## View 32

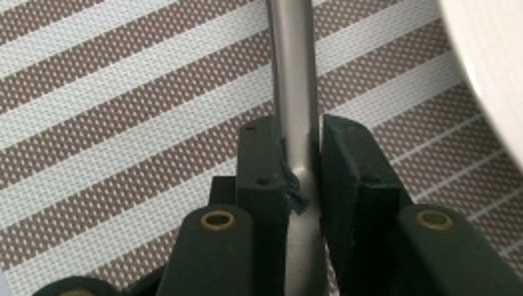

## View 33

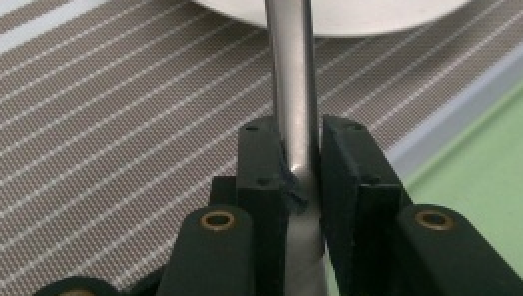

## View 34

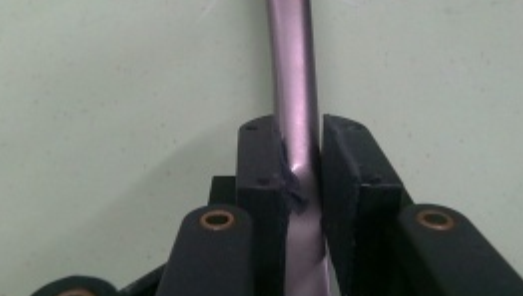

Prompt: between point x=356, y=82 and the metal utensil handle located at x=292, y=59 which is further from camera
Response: Point x=356, y=82

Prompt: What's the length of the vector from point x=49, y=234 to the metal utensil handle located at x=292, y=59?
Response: 7.4 centimetres

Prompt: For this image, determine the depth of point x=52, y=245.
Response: 10.6 centimetres

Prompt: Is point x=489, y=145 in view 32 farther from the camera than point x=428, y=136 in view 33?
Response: No

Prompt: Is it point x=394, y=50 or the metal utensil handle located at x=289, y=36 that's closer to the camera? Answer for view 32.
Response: The metal utensil handle located at x=289, y=36

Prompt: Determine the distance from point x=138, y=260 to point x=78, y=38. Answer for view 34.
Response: 7.1 centimetres

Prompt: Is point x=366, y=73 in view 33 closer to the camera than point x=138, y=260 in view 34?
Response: No

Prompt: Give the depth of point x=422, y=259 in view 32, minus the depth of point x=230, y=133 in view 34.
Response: -6.0 centimetres

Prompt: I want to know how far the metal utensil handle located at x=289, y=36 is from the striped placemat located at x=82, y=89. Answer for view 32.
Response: 7.0 centimetres

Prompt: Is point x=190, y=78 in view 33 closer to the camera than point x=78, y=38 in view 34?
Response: No

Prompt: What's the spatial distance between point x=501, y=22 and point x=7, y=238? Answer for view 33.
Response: 26.3 centimetres

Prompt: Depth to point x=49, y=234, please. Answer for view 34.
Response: 10.7 centimetres

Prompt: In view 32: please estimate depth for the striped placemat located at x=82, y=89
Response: 13.7 centimetres

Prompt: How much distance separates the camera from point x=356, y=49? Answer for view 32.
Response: 14.4 centimetres

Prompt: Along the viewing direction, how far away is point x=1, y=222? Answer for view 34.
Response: 10.6 centimetres

